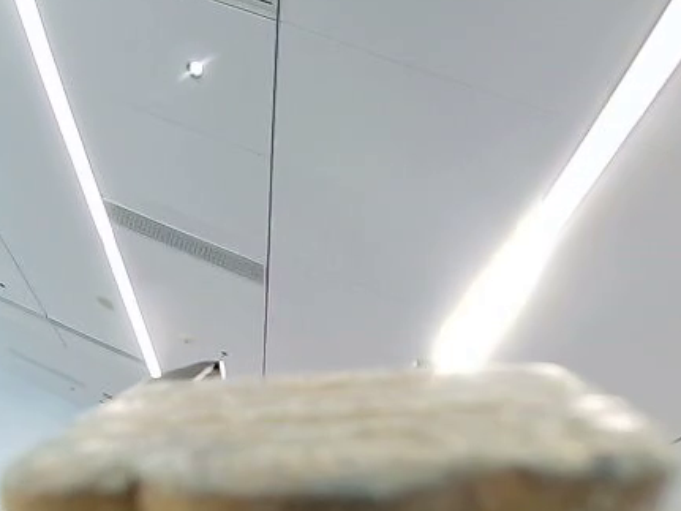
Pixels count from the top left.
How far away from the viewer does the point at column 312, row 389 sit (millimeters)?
68 millimeters
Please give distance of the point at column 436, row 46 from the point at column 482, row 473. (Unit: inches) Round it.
58 inches
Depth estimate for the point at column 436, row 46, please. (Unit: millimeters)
1393 millimeters
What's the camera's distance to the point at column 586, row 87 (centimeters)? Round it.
134 centimeters
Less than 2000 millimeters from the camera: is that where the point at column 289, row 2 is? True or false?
true
